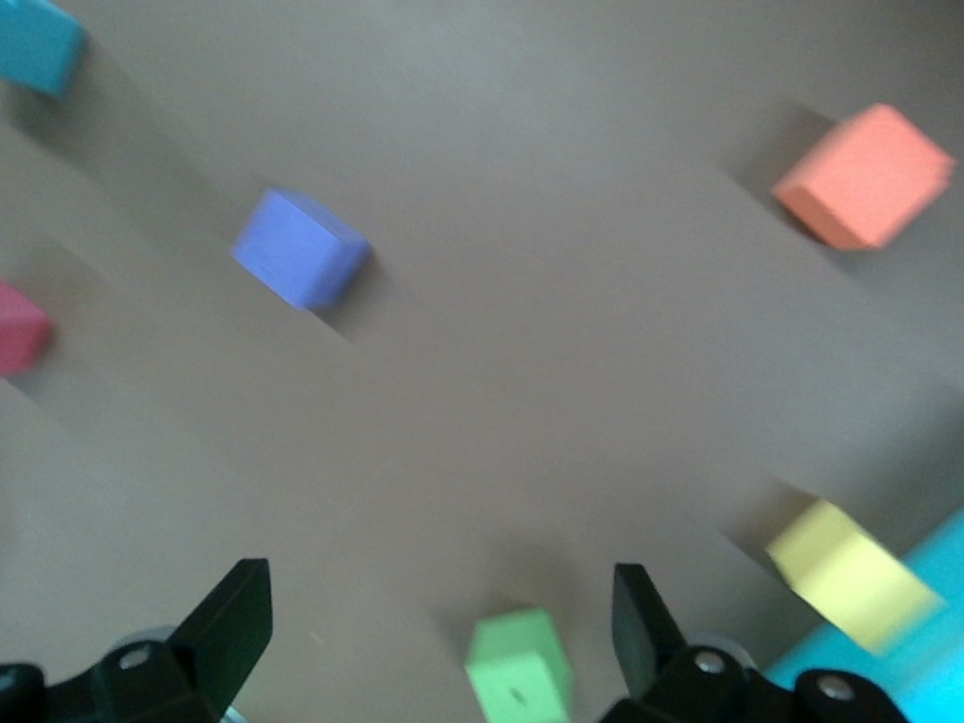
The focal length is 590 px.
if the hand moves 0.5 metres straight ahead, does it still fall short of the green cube no
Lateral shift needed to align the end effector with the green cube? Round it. right: 0.04 metres
